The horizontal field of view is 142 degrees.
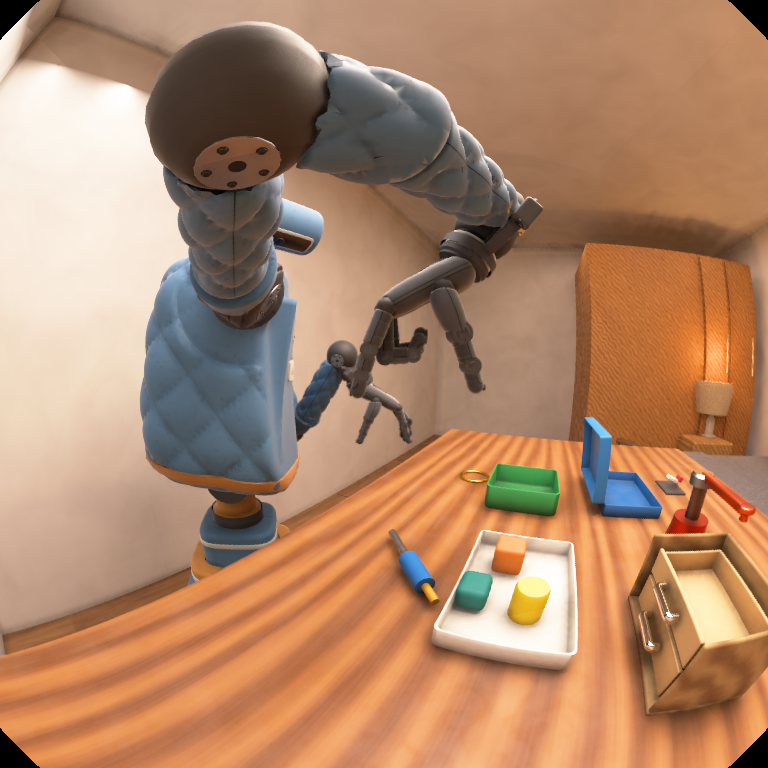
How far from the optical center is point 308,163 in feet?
0.403

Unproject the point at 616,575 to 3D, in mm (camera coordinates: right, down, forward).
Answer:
(312, 257, 278)

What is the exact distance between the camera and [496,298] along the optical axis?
3.782 meters

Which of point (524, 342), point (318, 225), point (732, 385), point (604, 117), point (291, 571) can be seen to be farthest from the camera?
point (524, 342)

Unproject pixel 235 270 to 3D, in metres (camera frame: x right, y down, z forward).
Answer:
(-0.131, -0.100, 0.241)

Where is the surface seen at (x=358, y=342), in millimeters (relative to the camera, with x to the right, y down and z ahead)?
(-203, -330, 2454)

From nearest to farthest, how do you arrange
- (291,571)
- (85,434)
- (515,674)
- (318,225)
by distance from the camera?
(515,674), (291,571), (318,225), (85,434)

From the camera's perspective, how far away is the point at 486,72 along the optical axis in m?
0.968

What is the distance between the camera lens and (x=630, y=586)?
0.814ft

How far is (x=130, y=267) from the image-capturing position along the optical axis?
0.896 meters

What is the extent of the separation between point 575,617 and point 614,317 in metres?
2.799

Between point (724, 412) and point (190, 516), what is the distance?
152.83 inches

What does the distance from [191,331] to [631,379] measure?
299.7 cm

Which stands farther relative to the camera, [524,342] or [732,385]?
[524,342]

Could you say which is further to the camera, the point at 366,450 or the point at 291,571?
the point at 366,450

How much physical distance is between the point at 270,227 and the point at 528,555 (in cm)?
48.6

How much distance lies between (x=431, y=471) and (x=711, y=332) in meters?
3.018

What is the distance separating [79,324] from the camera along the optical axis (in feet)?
2.421

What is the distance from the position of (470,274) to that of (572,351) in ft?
12.547

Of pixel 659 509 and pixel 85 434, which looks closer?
pixel 659 509

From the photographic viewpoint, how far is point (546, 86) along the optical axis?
3.136 ft

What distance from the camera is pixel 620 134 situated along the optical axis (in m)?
1.108

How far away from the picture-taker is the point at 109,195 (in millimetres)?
723
